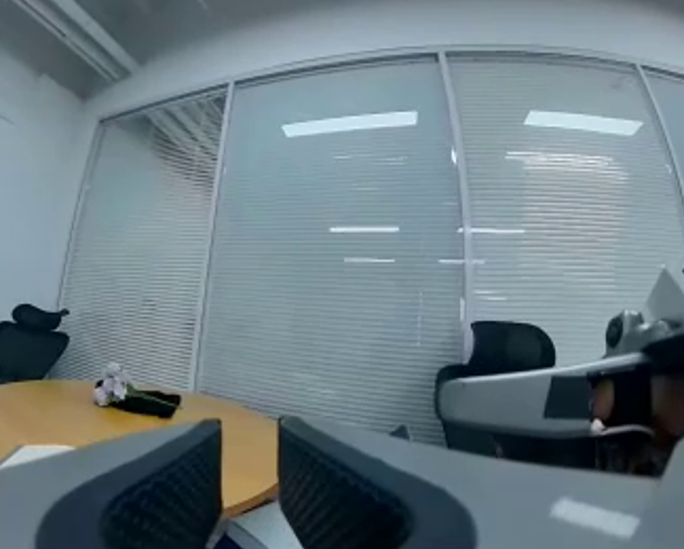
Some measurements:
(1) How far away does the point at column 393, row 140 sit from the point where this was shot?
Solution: 1.4 meters
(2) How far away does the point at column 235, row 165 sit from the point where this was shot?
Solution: 1.5 meters
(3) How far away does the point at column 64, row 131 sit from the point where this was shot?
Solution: 1.6 meters
